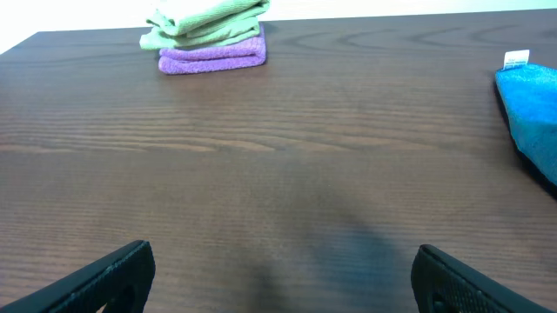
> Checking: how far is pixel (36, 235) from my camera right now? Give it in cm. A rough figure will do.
23
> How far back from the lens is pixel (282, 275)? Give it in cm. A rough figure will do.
20
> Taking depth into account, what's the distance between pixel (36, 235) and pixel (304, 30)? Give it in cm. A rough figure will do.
46
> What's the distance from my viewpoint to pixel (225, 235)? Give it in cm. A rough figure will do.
22
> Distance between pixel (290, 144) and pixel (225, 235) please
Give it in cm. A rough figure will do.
11
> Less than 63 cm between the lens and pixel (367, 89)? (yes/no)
Yes
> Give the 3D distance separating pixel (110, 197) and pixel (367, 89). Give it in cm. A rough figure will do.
31
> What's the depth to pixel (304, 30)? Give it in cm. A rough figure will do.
49
